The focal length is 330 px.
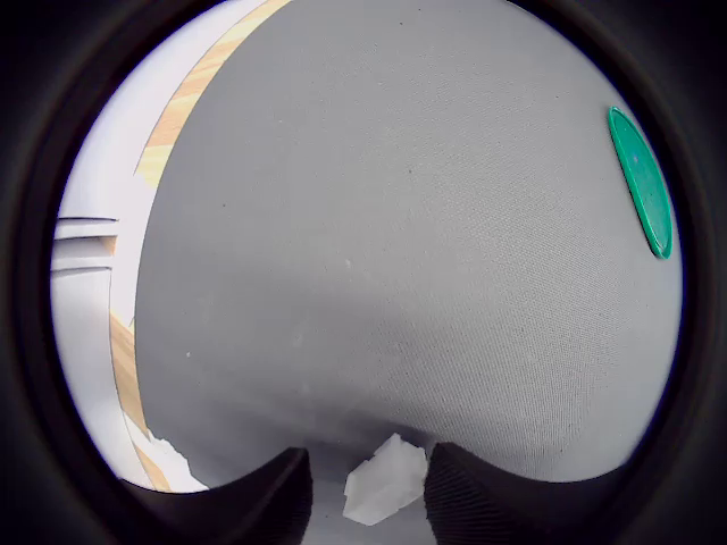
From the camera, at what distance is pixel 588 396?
7.6 cm

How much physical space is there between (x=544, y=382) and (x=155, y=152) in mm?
169

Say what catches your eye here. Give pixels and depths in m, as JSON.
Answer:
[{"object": "white terminal", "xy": [386, 480], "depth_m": 0.063}]

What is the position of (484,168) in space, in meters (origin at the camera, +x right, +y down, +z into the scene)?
(0.032, -0.031, 0.077)

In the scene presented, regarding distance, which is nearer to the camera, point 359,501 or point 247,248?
point 359,501

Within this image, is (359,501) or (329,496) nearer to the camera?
(359,501)

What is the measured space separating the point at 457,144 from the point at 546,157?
0.031m

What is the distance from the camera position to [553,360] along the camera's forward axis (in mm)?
77

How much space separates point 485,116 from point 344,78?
45mm

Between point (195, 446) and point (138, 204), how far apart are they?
104mm

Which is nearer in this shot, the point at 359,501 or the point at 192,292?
the point at 359,501

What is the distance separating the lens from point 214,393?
0.088 m

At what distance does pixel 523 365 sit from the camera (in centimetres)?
7.8

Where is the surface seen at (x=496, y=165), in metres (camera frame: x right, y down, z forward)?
(0.036, -0.033, 0.077)

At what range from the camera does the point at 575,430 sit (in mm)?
76

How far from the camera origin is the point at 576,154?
0.239 feet

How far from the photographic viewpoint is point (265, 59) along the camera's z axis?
8.2 centimetres

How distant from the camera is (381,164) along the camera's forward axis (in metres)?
0.080
